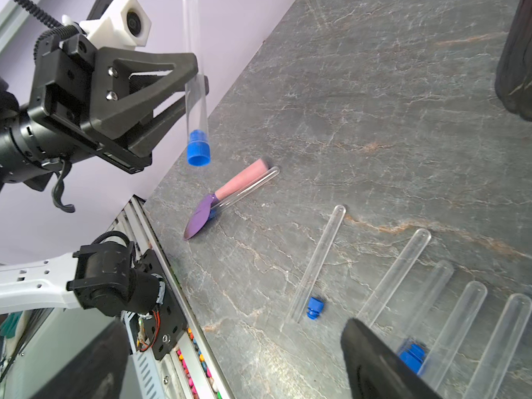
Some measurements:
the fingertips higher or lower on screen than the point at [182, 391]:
higher
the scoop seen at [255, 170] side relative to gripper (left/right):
right
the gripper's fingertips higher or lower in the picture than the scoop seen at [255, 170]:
lower
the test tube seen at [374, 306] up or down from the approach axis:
down
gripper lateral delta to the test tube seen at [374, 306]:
right: 14.5cm
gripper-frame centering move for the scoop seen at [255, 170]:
right: 3.5cm, down: 8.2cm
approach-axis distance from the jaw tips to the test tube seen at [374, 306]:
13.0cm
